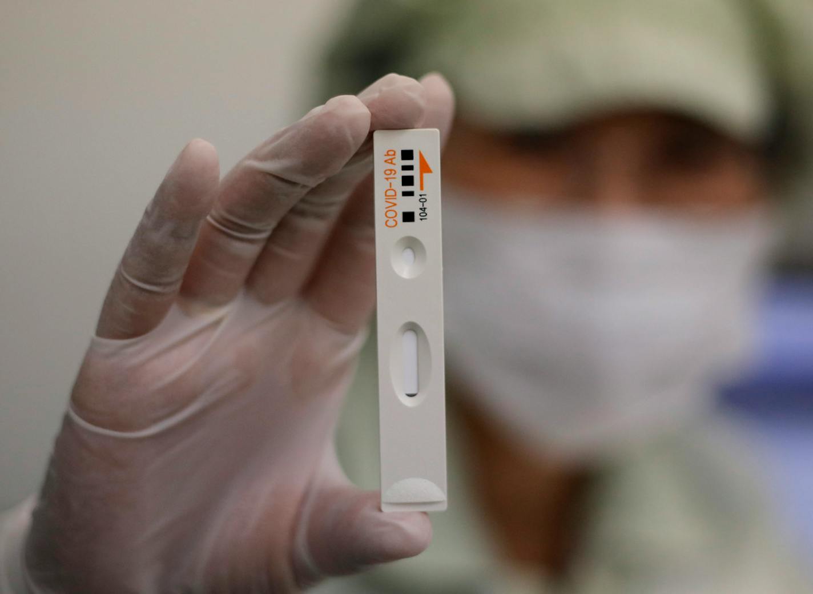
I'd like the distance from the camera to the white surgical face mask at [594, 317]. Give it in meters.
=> Approx. 0.464 m.
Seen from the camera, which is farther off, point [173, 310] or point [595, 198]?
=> Point [595, 198].
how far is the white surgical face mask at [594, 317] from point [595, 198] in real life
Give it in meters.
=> Approx. 0.051 m.
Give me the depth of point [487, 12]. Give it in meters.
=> Approx. 0.452 m.
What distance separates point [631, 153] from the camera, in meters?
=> Approx. 0.464 m.
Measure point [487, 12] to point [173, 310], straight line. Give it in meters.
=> Approx. 0.203 m.
